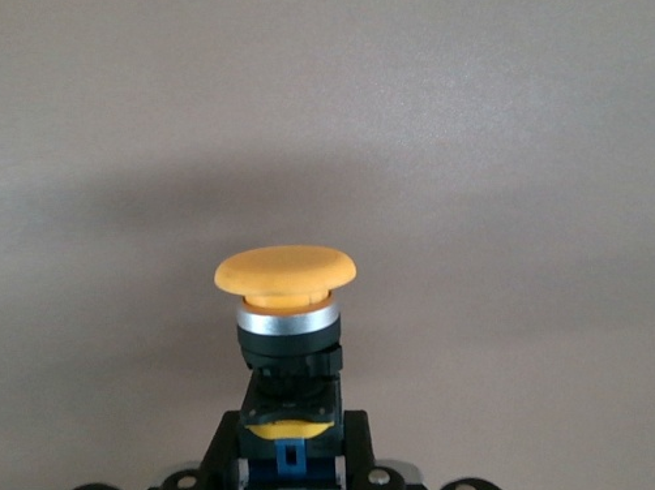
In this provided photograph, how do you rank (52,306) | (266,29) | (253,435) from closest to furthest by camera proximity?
1. (253,435)
2. (266,29)
3. (52,306)

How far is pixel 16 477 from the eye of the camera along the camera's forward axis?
266 mm

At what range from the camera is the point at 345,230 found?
24.2 centimetres

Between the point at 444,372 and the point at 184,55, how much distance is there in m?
0.196

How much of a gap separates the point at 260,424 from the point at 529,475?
193 millimetres

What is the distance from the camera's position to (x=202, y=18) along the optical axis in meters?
0.226

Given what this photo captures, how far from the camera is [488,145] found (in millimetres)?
234

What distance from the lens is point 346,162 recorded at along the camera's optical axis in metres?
0.236

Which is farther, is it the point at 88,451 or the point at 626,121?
the point at 88,451

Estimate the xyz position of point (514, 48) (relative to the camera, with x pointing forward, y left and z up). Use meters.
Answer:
(0.227, -0.084, 0.088)

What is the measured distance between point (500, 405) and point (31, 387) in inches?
9.50

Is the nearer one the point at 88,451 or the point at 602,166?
the point at 602,166

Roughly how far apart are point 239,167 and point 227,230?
0.030m

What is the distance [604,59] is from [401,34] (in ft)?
0.304

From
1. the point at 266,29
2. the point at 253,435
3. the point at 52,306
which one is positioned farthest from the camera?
the point at 52,306

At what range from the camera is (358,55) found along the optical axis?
0.228 metres

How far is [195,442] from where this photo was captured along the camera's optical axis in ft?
0.858

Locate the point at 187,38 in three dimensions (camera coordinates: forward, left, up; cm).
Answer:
(22.7, 6.3, 9.3)

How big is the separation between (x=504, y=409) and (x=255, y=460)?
0.163 metres

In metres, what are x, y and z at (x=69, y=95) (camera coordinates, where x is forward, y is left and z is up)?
(0.232, 0.119, 0.069)

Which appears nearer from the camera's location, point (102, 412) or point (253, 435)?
point (253, 435)

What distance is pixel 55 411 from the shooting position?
25.9 cm

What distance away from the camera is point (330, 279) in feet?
0.488
